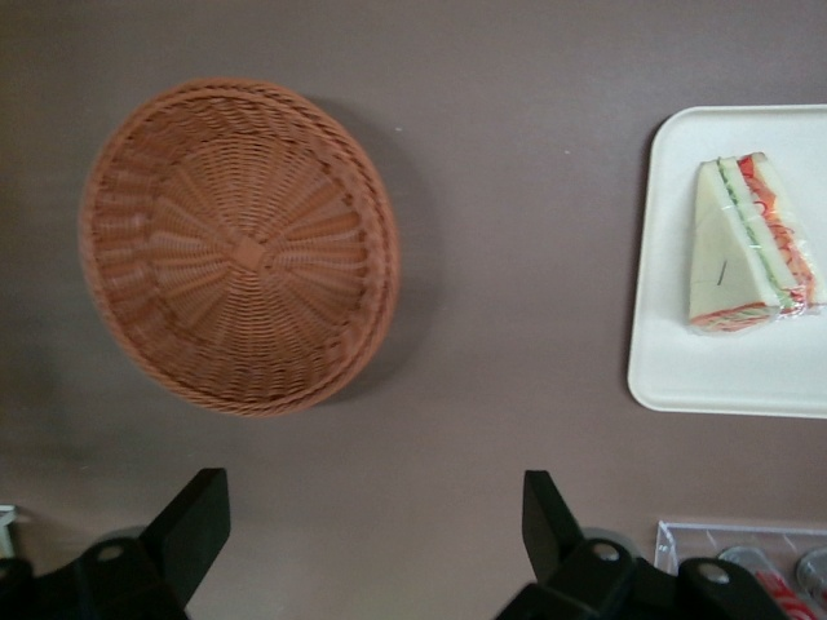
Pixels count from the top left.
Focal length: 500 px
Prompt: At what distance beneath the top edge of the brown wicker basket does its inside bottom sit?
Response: 4 centimeters

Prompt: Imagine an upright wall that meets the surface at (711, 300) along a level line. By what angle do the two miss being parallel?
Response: 9°

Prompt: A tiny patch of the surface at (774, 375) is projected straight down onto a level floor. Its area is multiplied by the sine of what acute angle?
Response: 89°

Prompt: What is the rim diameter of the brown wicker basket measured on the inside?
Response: 27 centimeters

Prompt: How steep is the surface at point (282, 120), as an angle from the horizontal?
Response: 60°

